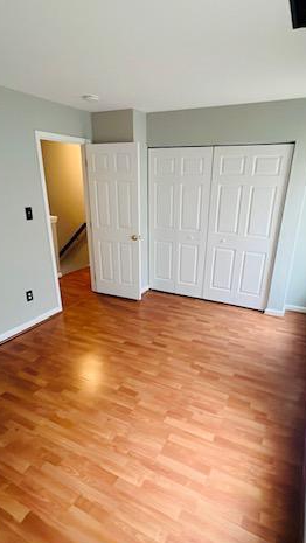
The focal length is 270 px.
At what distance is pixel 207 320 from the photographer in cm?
328

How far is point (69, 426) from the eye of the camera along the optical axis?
176 centimetres

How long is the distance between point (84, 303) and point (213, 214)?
2068mm

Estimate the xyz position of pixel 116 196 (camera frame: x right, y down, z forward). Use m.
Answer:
(-0.46, -0.92, 3.61)

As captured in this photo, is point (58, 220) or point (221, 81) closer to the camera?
point (221, 81)

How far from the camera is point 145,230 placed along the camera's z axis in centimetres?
397

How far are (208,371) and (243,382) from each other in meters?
0.30

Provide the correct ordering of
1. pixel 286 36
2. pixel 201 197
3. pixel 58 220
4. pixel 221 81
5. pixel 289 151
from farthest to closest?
pixel 58 220, pixel 201 197, pixel 289 151, pixel 221 81, pixel 286 36

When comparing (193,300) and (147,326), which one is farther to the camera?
(193,300)

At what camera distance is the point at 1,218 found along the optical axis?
8.93 feet

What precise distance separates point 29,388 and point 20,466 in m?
0.69

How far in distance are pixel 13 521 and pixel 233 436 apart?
1.30 metres

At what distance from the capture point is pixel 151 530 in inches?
46.8

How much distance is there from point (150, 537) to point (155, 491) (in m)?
0.21

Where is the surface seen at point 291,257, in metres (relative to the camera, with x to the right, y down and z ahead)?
(1.61, -0.14, 3.18)

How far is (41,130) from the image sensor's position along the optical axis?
3022 millimetres

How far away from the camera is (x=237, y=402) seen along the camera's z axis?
199cm

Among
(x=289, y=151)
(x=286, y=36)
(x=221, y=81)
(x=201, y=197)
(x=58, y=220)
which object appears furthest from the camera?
(x=58, y=220)

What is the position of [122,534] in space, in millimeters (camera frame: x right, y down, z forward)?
(-146, 1240, 1177)

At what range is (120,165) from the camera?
11.4 ft

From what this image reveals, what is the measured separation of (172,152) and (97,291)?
2.15 meters

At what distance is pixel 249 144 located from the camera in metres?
3.19

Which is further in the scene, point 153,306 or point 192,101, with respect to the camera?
point 153,306
